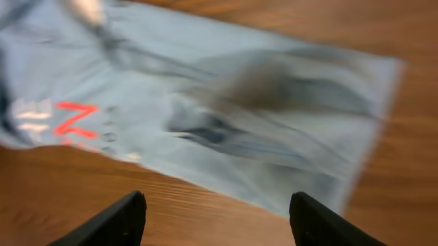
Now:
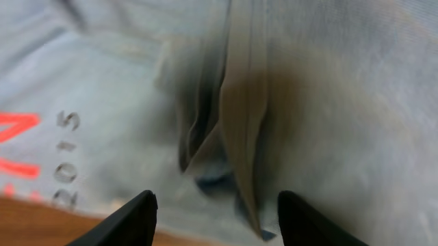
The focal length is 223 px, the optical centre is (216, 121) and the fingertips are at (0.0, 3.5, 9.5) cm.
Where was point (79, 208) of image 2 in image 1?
[115, 157]
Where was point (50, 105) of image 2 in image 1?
[103, 98]
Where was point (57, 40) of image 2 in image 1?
[103, 72]
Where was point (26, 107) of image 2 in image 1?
[92, 99]
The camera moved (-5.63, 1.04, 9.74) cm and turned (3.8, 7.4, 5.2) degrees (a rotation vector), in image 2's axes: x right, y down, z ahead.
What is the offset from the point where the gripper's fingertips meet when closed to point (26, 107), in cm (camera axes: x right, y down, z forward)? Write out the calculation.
In image 1: (92, 99)
Lens distortion: small
Without the rotation = (92, 99) rotated by (-3.8, -7.4, -5.2) degrees = (51, 126)
Disparity in x = 51 − 26 = 25 px
Pixels from centre = 51 − 216 = -165 px
Depth = (focal length × move right − pixels from centre × move ahead) ÷ disparity = (223 × (-5.63) − (-165) × 9.74) ÷ 25 = (-1255.49 − (-1607.1)) ÷ 25 = 351.61 ÷ 25 = 14.1 cm
Right of the camera ≈ -12.2 cm
Down from the camera ≈ -0.9 cm
Offset = (right, down, depth) − fingertips = (-12.2, -0.9, 14.1) − (0.0, 3.5, 9.5) = (-12.2, -4.4, 4.6) cm
Is that point where the fingertips would close? no
